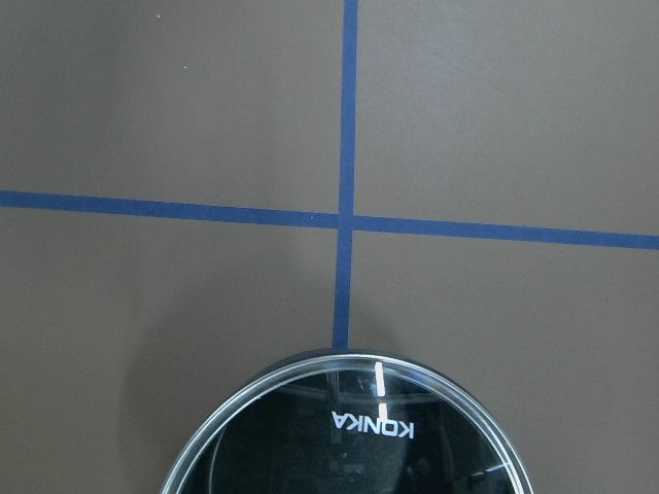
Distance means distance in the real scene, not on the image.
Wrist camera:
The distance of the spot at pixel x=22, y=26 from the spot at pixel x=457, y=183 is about 309 millimeters.
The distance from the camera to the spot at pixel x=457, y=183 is 329 millimeters.
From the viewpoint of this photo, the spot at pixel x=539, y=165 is 337 millimeters away.
